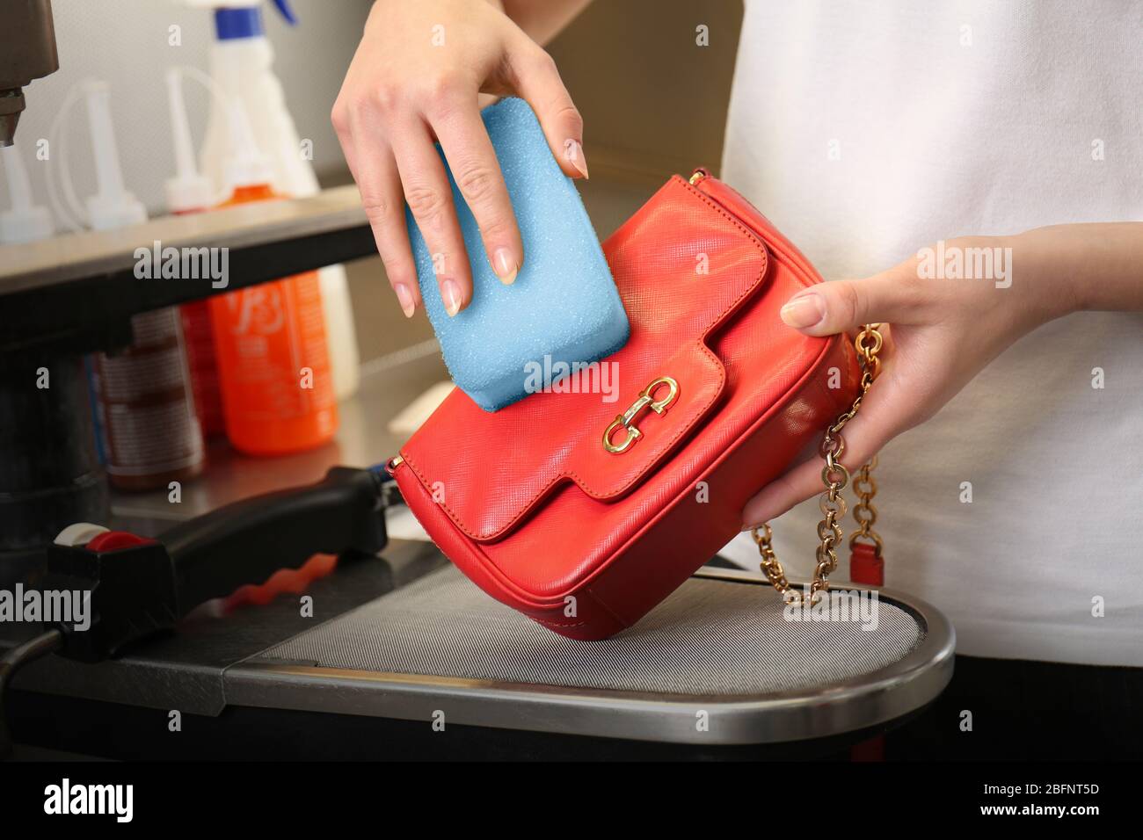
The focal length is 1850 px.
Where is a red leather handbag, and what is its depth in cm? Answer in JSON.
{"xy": [659, 428], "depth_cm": 72.4}
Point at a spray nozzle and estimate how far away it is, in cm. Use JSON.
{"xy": [107, 168], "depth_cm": 110.4}
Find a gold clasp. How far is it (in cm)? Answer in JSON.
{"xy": [639, 409], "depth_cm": 73.1}
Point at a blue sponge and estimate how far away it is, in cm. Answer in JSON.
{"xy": [543, 286], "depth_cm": 73.9}
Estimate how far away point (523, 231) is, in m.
0.751
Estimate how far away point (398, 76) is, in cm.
76.3
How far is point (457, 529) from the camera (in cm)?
76.9
